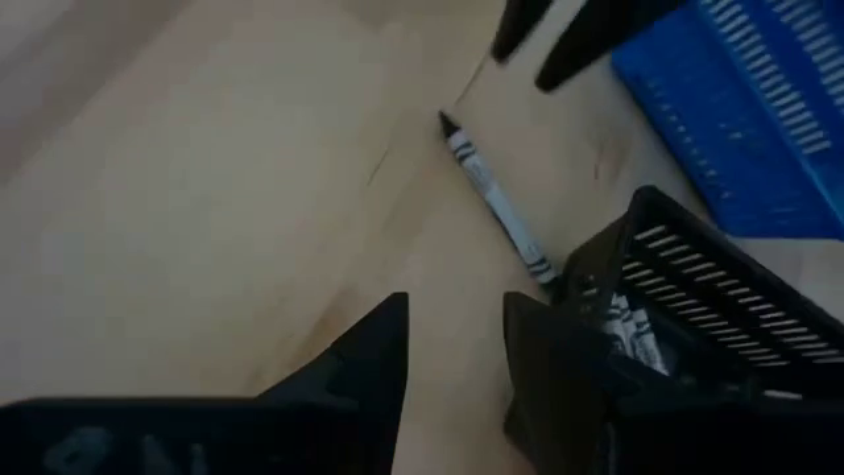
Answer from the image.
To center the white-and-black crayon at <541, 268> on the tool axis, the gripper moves 0.04 m to the right and 0.02 m down.
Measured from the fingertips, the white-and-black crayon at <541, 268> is 0.09 m away.
